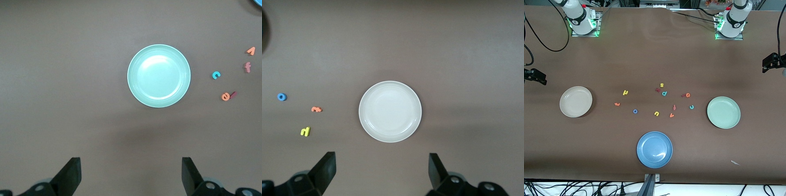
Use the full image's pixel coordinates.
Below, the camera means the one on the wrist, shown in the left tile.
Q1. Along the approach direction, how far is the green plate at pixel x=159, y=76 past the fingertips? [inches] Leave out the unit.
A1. 15.5

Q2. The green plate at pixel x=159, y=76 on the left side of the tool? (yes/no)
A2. No.

